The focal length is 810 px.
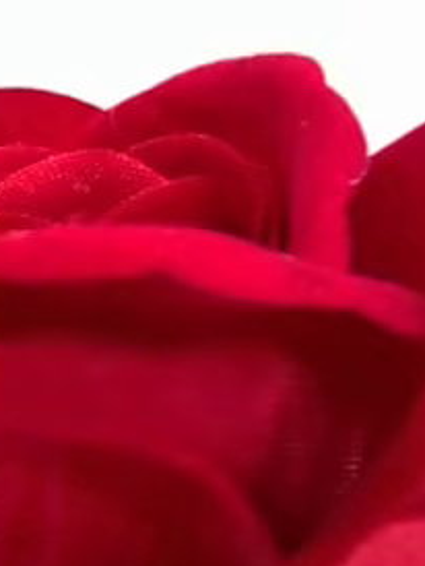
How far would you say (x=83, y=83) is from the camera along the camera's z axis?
0.235 metres

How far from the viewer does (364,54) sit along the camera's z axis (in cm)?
23.5

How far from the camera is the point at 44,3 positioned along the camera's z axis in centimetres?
23.6

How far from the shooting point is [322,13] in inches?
9.29

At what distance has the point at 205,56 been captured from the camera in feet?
0.775

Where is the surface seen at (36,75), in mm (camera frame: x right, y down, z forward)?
(-50, -57, 235)

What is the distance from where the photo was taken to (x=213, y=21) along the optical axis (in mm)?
236

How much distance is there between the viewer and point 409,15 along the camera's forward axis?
0.773 ft

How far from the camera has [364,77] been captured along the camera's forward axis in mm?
235

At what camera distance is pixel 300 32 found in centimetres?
23.6
